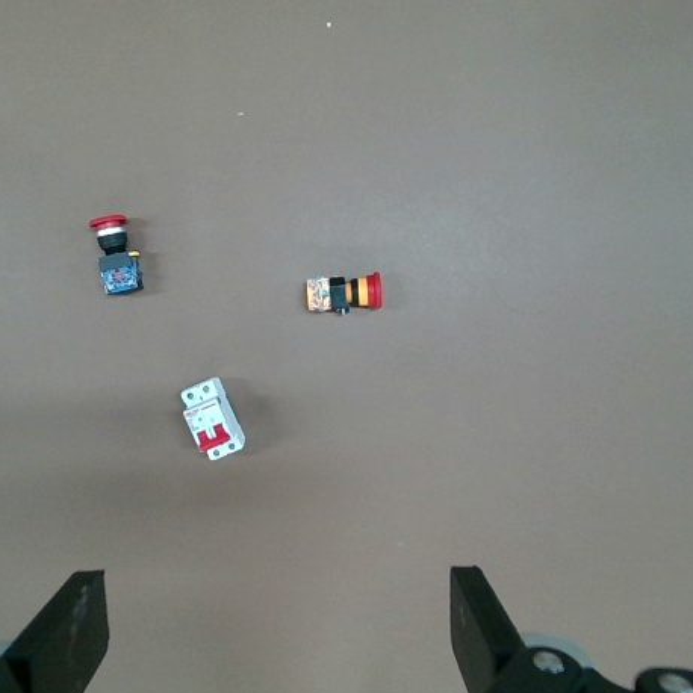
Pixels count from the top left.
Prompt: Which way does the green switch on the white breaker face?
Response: The switch on the white breaker is red, not green.

Prompt: What is the lateral distance, with direction, from the gripper tips to the breaker near [214, 421]? Give it in m. Leave out the unit. Positive means right.
Response: -0.086

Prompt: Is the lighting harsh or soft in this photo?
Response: The lighting is fairly soft, with diffuse shadows around the objects.

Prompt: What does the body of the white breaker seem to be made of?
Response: Hard plastic

